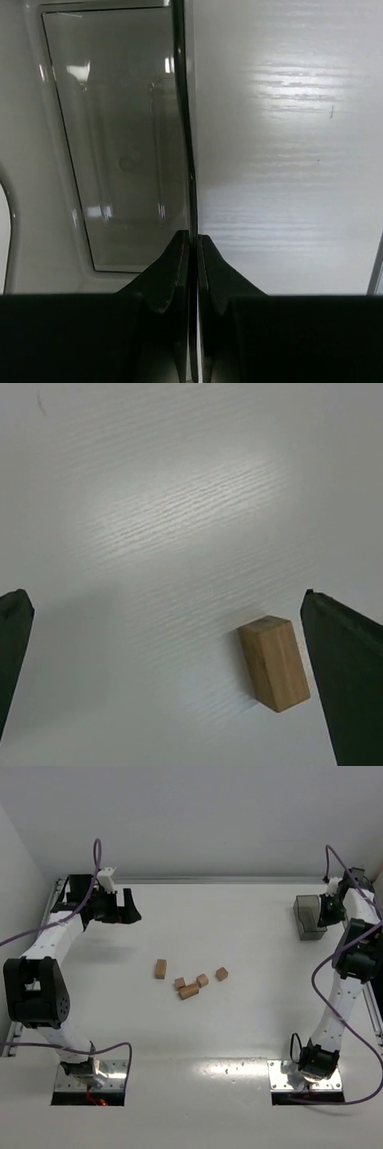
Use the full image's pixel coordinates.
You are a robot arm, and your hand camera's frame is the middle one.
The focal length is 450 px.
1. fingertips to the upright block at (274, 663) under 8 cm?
No.
